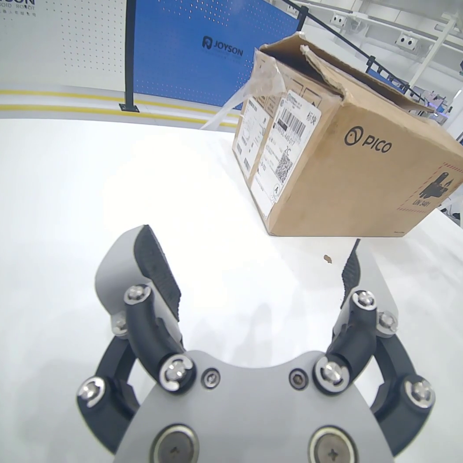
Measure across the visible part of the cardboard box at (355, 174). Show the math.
Real span ≈ 35.7 cm
Edge pixels: (243, 107), (424, 216)
Apparent span = √((424 − 243)² + (216 − 107)²) = 211 px
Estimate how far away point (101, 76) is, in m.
1.483
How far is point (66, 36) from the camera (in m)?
1.220
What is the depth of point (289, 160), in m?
0.233
